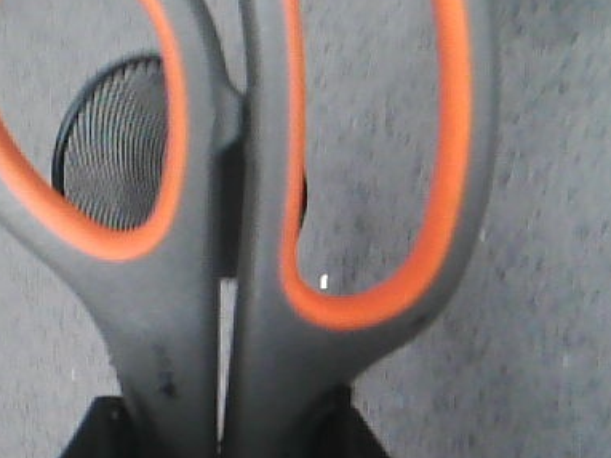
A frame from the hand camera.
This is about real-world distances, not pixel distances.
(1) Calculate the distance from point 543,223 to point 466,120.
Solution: approximately 25.6 centimetres
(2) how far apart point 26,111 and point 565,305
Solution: approximately 34.0 centimetres
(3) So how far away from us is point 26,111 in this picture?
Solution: approximately 49.2 centimetres
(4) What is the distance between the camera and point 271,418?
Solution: approximately 11.2 centimetres
